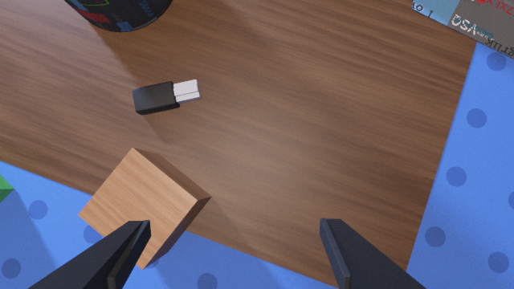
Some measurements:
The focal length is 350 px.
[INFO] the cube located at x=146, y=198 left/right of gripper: left
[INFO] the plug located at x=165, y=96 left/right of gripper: left
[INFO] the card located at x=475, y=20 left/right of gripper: right
